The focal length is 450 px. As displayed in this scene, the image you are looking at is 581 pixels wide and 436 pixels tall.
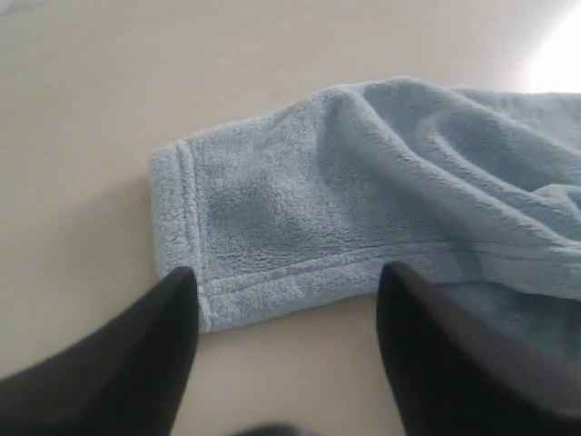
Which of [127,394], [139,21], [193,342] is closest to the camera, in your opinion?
[127,394]

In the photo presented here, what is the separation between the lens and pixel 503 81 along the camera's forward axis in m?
0.359

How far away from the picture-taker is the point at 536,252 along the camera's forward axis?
211mm

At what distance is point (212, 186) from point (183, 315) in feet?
0.465

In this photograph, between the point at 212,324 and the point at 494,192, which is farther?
the point at 494,192

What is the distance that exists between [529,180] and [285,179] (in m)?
0.148

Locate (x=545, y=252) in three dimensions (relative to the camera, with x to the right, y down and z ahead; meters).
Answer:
(0.118, 0.025, 0.208)

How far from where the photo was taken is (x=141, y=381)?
0.247ft

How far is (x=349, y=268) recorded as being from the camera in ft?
0.738

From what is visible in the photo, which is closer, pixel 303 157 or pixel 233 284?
pixel 233 284

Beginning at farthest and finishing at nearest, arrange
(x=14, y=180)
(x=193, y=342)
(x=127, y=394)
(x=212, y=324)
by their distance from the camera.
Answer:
(x=14, y=180) > (x=212, y=324) > (x=193, y=342) > (x=127, y=394)

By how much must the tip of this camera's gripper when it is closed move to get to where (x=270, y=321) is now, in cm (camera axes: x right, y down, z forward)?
(-1.0, 2.6, 9.0)

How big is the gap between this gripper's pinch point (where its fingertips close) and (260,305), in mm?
92

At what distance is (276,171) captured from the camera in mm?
256

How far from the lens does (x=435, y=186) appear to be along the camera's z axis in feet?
0.783

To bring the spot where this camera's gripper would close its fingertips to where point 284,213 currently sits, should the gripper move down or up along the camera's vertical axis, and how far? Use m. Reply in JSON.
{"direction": "up", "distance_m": 0.023}

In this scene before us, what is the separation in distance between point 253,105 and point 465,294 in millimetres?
167

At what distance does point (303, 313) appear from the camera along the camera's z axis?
21.5 cm

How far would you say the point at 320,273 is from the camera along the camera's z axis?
0.222 m

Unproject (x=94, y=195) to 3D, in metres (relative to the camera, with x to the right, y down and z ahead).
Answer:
(-0.099, -0.001, 0.230)

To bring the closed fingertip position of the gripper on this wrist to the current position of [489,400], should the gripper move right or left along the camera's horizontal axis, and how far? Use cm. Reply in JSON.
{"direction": "right", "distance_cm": 2.6}

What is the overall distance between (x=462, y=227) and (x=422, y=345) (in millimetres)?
159

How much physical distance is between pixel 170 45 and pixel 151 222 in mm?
140

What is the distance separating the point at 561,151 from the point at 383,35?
15.8 centimetres

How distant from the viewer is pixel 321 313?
0.217 meters

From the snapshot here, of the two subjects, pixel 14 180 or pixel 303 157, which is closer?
pixel 14 180

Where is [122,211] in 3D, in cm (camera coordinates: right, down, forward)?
(-8.5, 0.7, 22.8)
